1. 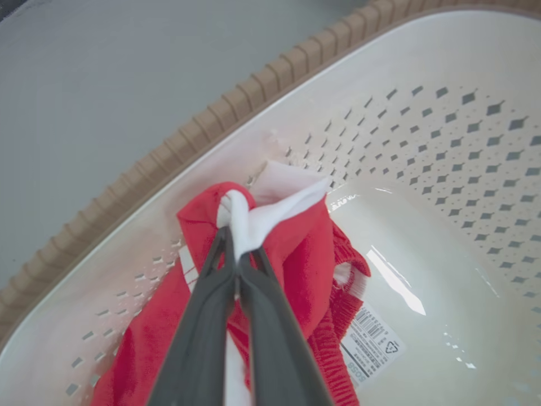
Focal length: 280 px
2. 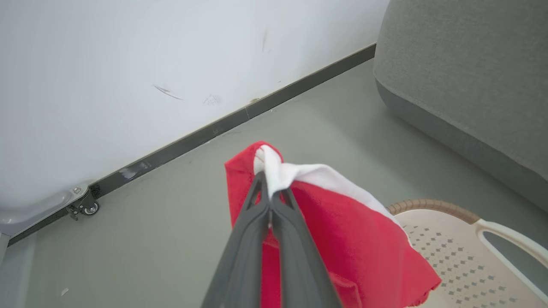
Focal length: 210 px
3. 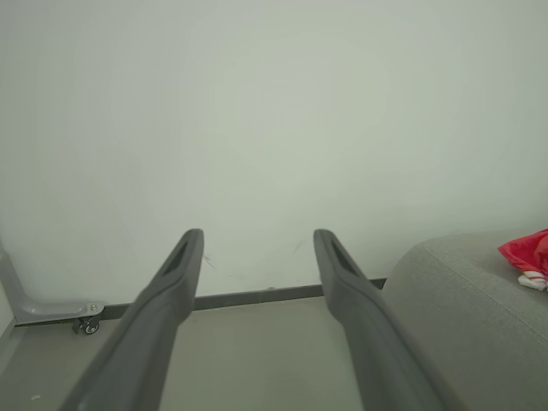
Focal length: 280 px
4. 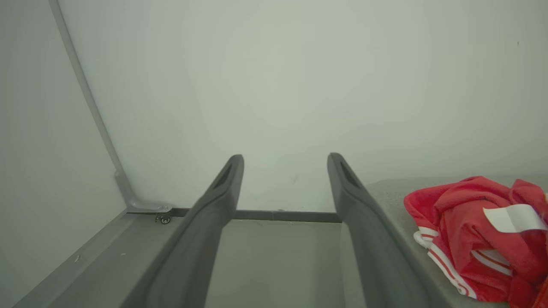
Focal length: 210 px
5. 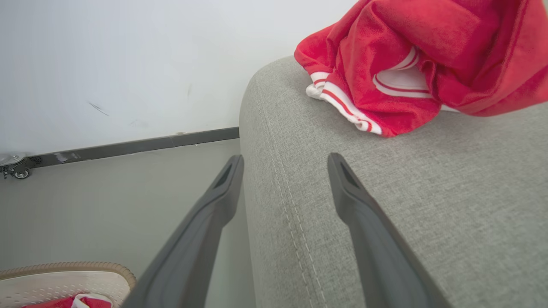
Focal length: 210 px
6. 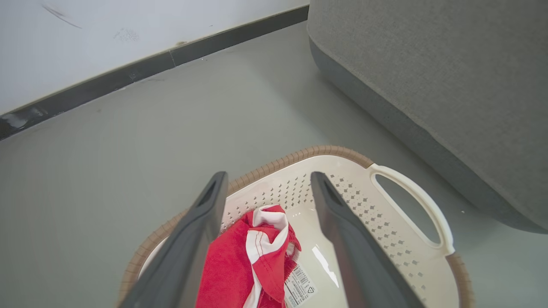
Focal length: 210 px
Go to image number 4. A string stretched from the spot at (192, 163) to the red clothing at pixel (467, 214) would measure 82.1 centimeters.
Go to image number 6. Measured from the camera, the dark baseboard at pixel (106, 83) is 47.2 centimeters away.
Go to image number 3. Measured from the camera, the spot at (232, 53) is 59.2 centimeters away.
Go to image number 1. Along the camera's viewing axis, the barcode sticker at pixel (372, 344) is 21.5 centimeters out.
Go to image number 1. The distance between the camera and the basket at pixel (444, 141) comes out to 17.8 centimeters.
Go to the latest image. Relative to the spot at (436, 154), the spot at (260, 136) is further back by 12.7 centimeters.
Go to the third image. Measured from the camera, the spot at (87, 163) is 60.4 centimeters away.
